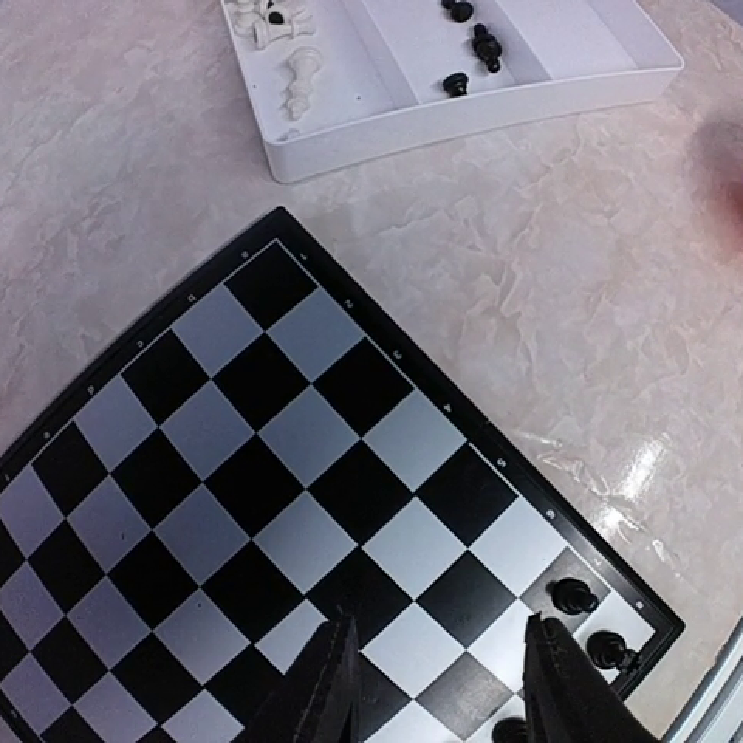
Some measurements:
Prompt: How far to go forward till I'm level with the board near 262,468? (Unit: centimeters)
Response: 11.7 cm

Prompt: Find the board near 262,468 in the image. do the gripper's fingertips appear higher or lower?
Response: lower

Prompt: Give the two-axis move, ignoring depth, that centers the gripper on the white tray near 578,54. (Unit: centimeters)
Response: 9.9 cm to the right, then 14.0 cm up

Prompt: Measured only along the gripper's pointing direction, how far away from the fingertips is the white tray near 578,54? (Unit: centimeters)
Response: 32.0 cm

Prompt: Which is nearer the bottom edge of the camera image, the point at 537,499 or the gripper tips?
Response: the gripper tips

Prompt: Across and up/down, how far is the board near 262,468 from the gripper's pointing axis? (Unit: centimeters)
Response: 7.2 cm to the left, then 4.5 cm down

